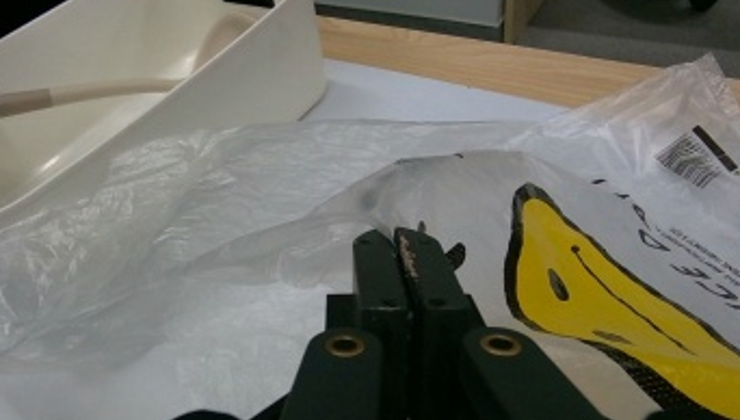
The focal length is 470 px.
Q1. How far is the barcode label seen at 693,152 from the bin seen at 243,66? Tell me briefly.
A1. Best guess: 267 millimetres.

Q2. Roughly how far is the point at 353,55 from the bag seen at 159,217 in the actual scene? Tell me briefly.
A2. Roughly 282 millimetres.

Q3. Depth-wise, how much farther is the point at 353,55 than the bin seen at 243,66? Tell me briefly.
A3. Estimated 170 millimetres.

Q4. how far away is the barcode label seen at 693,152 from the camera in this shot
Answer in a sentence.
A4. The barcode label seen at 693,152 sits about 275 millimetres away.

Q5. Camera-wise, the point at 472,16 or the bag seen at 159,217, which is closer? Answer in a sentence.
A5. The bag seen at 159,217 is closer to the camera.

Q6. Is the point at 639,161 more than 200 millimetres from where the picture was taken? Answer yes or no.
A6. Yes

